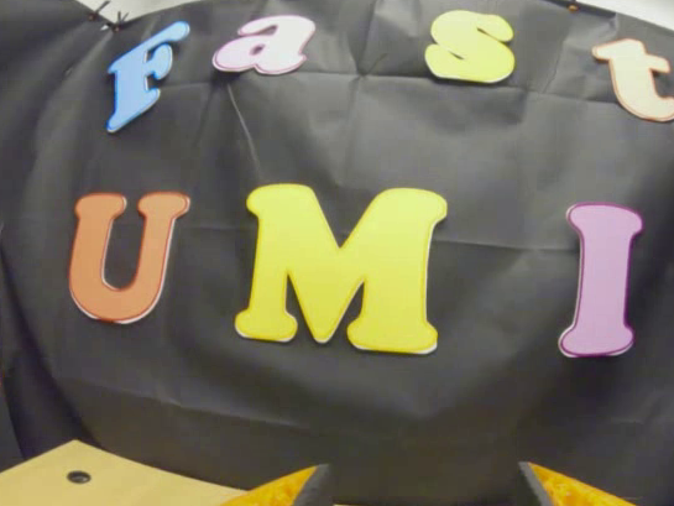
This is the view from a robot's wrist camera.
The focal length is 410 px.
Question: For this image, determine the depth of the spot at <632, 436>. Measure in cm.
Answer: around 51.6 cm

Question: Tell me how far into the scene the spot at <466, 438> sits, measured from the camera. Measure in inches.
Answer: around 23.2 in

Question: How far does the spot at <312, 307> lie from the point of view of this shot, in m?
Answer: around 0.670 m

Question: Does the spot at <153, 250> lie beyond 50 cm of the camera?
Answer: yes

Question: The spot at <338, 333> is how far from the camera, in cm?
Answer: around 65.8 cm

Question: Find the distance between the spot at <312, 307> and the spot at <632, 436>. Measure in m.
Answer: around 0.670 m

